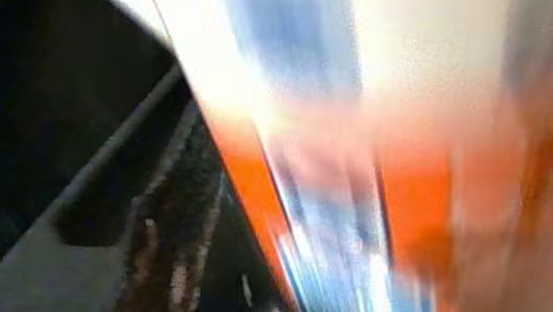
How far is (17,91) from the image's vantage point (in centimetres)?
28.7

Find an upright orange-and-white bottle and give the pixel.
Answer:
(401, 15)

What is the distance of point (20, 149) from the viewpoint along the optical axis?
0.888 feet

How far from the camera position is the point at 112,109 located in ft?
0.912

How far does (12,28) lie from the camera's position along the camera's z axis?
306 mm

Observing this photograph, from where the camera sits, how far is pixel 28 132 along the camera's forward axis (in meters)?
0.275

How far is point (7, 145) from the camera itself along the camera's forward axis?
0.894ft

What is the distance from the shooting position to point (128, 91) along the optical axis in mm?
282
